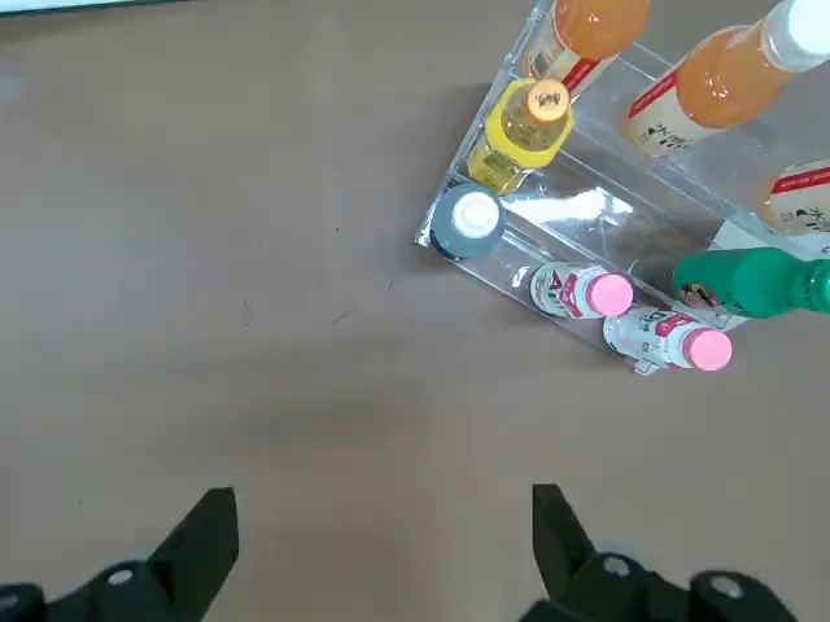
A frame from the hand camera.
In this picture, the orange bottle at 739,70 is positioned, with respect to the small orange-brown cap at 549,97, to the right.
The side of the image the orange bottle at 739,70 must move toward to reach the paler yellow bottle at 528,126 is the left.
